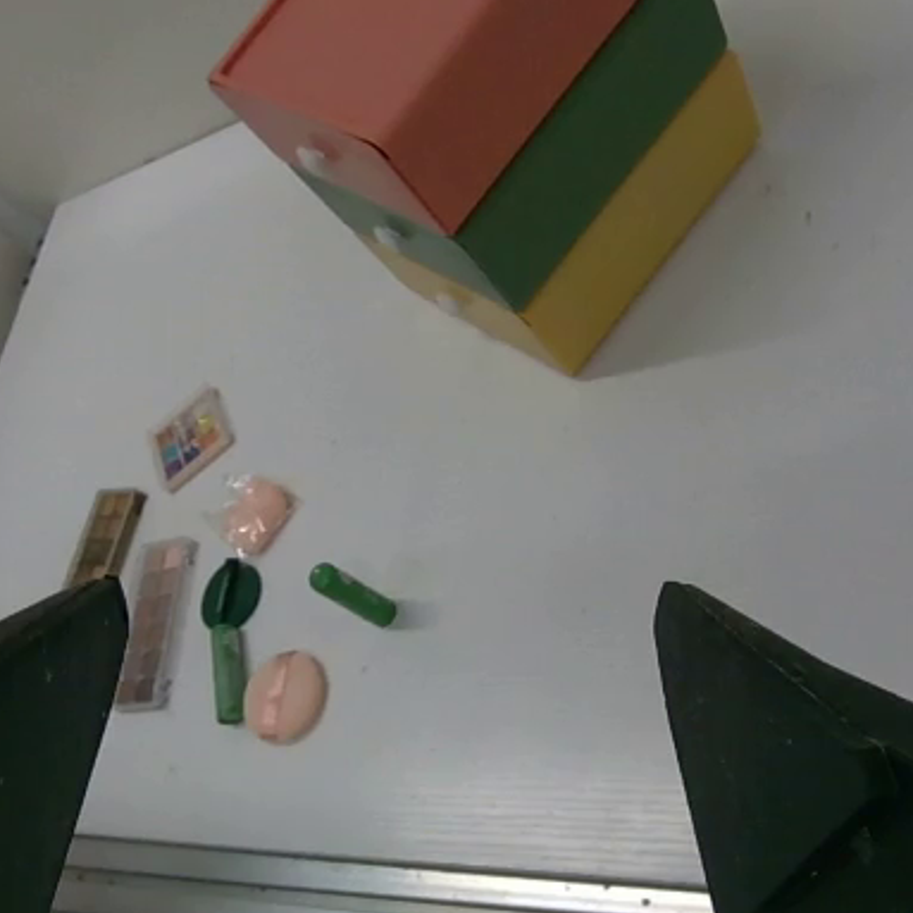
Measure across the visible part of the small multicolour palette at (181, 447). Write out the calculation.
Actual span ≈ 7.2 cm
Edges: (158, 467), (222, 413)
Span in pixels = √((222 - 158)² + (467 - 413)²) = 84 px
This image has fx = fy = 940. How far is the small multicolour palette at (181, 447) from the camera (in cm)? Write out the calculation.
Distance from the camera = focal length × actual span / span in pixels = 940 × 7.2 / 84 = 80.6 cm
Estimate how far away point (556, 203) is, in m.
0.51
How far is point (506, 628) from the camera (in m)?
0.54
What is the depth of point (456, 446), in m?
0.62
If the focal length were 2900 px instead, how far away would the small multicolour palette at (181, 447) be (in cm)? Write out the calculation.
Distance from the camera = focal length × actual span / span in pixels = 2900 × 7.2 / 84 = 248.6 cm
